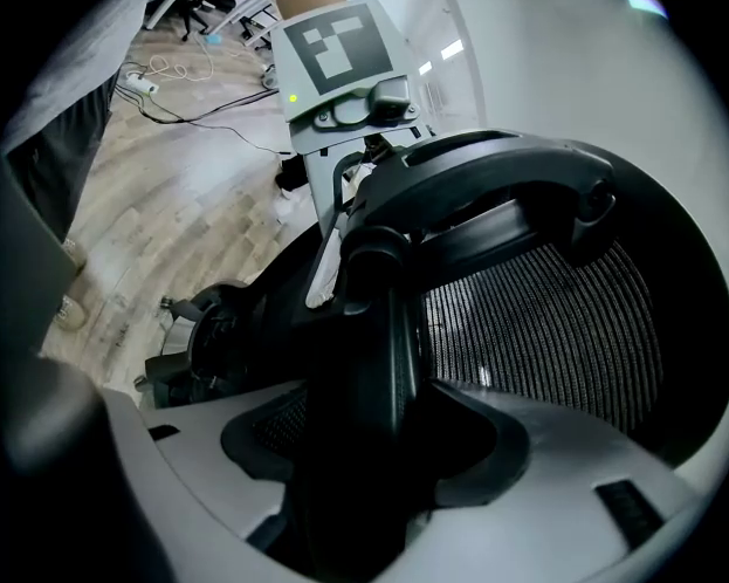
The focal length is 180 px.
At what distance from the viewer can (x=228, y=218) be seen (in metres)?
1.194

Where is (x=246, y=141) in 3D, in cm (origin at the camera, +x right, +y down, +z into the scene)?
(-128.1, -162.0, 134.5)

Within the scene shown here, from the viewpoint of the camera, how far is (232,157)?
1.207 metres

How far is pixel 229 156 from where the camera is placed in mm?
1182

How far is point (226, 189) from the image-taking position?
1.172 m

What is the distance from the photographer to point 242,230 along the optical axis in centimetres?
131.9

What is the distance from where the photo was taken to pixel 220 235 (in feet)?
3.663

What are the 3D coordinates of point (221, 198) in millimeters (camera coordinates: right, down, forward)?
(-1186, -769, 1131)

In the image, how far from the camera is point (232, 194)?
123.0cm

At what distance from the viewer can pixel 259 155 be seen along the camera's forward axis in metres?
1.534

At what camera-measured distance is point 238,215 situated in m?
1.280

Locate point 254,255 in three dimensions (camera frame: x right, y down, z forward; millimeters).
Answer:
(-973, -314, 1405)
